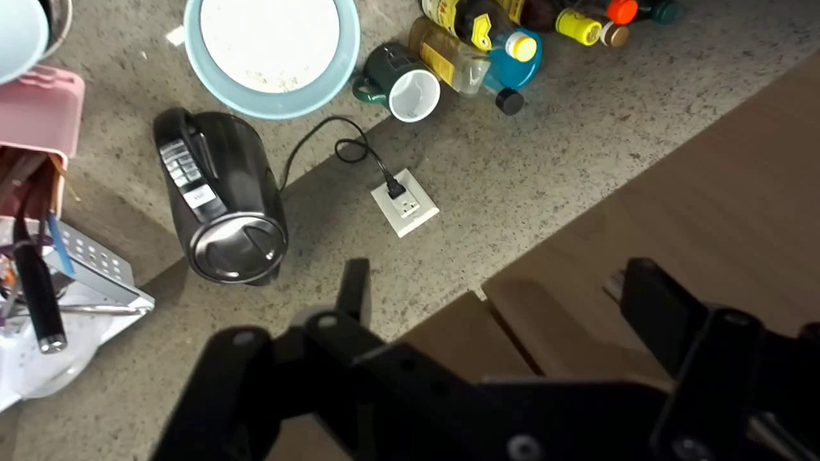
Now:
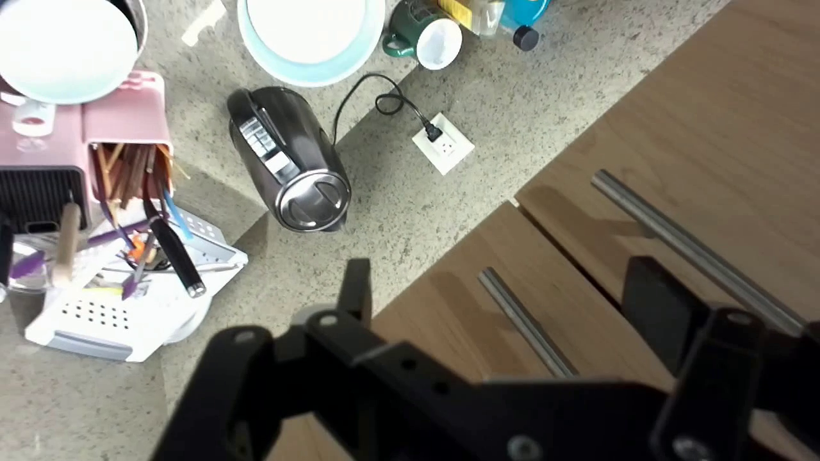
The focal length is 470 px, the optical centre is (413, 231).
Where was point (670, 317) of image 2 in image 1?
on the gripper
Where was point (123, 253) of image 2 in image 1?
[1, 278]
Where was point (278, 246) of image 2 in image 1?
[196, 293]
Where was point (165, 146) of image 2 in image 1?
[59, 157]
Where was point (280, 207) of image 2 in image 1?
[196, 250]
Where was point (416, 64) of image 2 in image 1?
[388, 114]
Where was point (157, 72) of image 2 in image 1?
[79, 73]
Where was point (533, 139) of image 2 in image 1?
[506, 211]
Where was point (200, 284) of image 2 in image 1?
[59, 336]
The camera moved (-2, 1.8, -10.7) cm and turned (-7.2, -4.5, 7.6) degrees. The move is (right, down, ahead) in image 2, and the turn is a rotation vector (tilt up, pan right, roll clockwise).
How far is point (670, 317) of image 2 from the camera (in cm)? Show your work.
In image 1: it moves with the camera, so can't triangulate
Depth: about 13.4 cm
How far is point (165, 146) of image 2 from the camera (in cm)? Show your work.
In image 1: (59, 157)
Lens distortion: small
Corrected for the turn = (59, 157) rotated by (7.2, 4.5, -7.6) degrees = (97, 145)
Disparity in x = 97 - 165 = -68 px
Pixels from centre = 97 - 413 = -316 px
Depth = (focal length * move right - pixels from centre * move ahead) / disparity = (470 * (-2) - (-316) * (-10.7)) / (-68) = (-940 - 3381.2) / (-68) = -4321.2 / (-68) = 63.5 cm
